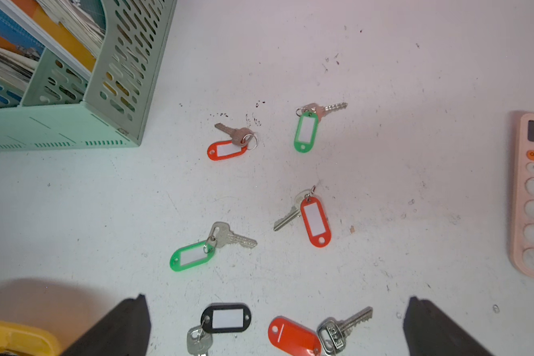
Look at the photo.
### Would choosing the black oval plastic tag seen at (225, 317) be an error if the request was for whichever of the black oval plastic tag seen at (225, 317) and the red-tagged key seen at (316, 223) is further left in the image?
no

### From the camera's view, if a tape measure were pulled out from the gripper to reach the black oval plastic tag seen at (225, 317), which way would it extend, left or right?
left

### Pushing a blind up over this picture from the bottom, which disappears first: the black oval plastic tag seen at (225, 317) or the red-tagged key seen at (316, 223)?
the black oval plastic tag

